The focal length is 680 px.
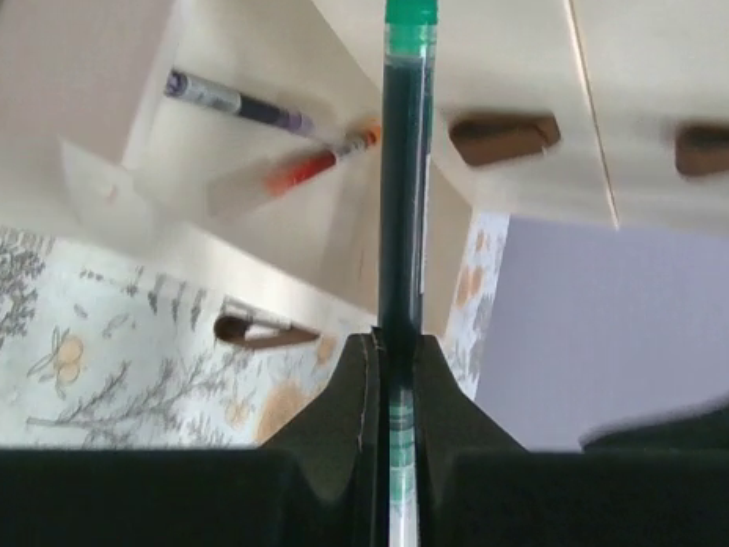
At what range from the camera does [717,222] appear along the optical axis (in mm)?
290

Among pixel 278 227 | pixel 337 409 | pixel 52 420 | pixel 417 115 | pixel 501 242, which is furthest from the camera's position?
pixel 501 242

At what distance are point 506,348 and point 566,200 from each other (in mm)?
476

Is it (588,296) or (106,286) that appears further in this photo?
(588,296)

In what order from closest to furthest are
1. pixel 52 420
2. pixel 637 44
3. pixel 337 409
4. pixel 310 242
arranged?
pixel 337 409 → pixel 637 44 → pixel 52 420 → pixel 310 242

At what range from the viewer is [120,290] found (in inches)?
10.10

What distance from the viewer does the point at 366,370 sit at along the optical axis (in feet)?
0.381

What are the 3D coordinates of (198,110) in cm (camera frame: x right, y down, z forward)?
(-6.6, -6.5, 27.2)

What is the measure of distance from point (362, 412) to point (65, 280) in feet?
0.561

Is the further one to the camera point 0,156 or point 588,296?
point 588,296

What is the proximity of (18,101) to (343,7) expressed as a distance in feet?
0.304

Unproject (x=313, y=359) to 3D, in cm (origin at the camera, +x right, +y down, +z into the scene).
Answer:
(-2.8, 4.9, 39.2)

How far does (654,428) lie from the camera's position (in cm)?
22.4

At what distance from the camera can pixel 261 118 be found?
0.946ft

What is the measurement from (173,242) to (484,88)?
11.7cm

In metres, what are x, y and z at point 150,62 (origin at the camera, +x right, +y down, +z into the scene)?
(-0.048, -0.047, 0.152)

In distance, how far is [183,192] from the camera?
272 mm

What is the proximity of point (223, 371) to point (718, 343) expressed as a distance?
0.559 metres

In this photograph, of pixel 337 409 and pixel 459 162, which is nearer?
pixel 337 409

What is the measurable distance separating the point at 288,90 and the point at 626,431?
8.03 inches

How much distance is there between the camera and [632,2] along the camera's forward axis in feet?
0.530

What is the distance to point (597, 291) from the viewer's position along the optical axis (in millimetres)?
732

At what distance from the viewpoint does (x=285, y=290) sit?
0.703ft
